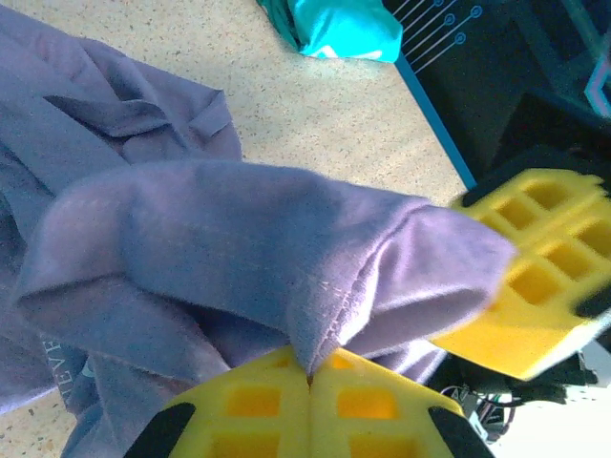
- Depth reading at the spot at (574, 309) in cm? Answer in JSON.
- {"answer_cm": 9}
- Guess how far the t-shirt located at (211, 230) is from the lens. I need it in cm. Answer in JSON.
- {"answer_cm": 10}
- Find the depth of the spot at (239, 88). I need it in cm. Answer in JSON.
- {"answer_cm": 42}
